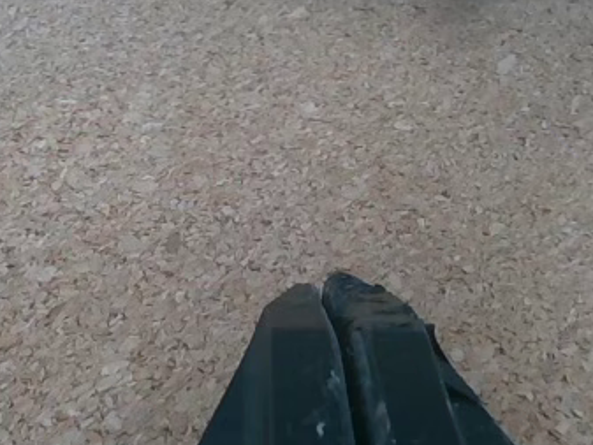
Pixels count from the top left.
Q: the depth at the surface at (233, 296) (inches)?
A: 4.3 inches.
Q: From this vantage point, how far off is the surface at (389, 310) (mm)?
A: 87 millimetres.
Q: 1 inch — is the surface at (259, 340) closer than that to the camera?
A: Nope.
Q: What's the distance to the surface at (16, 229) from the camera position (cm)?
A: 11.8 centimetres.
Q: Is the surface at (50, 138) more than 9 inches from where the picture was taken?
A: Nope.
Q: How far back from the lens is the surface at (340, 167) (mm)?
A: 130 millimetres.
